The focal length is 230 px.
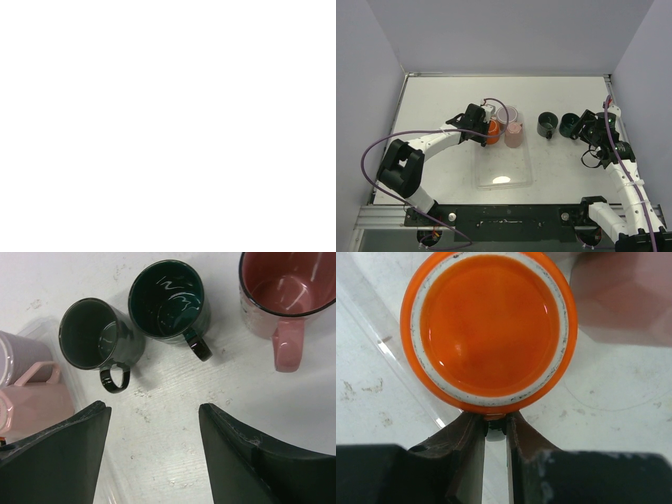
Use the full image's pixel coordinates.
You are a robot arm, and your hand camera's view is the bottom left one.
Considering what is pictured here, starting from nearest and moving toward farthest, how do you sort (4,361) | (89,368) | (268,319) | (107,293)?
1. (268,319)
2. (89,368)
3. (4,361)
4. (107,293)

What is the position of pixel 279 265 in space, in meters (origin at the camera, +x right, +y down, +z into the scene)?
(0.125, -0.127, 0.262)

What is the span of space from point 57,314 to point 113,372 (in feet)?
0.521

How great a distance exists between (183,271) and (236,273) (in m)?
0.096

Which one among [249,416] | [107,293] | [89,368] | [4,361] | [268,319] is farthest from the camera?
[107,293]

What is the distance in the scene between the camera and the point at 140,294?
0.279m

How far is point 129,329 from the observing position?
30.0 cm

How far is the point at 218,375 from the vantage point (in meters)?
0.317

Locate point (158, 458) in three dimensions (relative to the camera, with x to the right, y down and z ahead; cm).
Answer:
(-1.4, 11.9, 34.1)

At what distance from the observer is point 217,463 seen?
0.358 feet

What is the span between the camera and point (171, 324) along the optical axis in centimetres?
33.1

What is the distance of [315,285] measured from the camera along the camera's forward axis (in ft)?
0.873

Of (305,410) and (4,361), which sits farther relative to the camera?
(4,361)

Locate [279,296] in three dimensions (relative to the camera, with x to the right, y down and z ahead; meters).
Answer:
(0.139, -0.102, 0.291)

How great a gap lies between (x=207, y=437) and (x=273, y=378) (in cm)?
20.4

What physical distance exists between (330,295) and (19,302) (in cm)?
49.8

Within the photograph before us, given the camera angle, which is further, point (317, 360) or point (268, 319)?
point (317, 360)

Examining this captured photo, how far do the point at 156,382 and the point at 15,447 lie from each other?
0.275m

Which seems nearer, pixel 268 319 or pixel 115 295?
pixel 268 319

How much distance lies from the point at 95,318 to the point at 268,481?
0.316m

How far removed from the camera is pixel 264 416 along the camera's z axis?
299 mm

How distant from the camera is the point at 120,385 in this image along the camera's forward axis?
1.191 ft

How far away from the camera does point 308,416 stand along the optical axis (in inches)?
11.17
